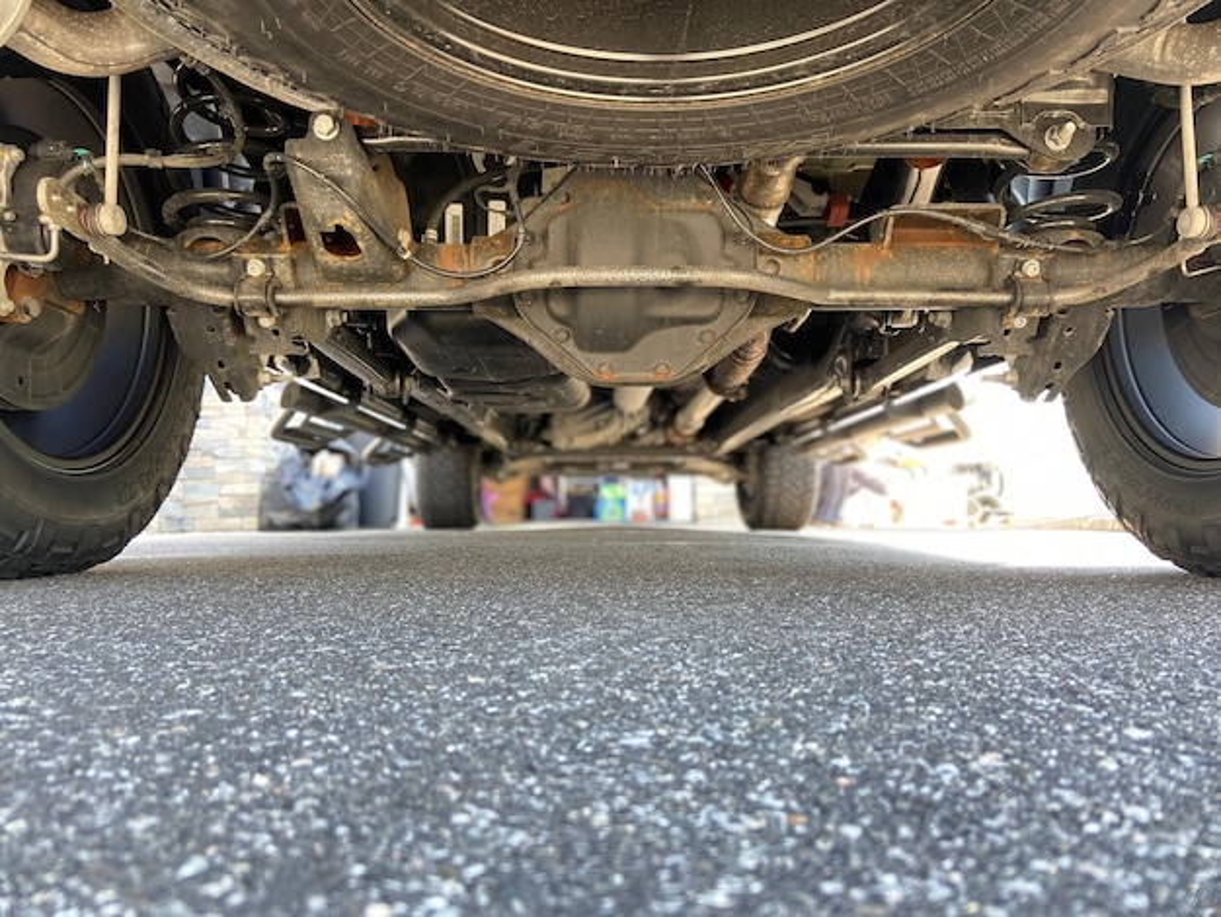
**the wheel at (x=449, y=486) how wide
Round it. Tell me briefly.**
Around 29 cm, I'd say.

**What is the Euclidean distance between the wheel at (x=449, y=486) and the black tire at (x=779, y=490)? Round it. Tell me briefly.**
About 154 cm apart.

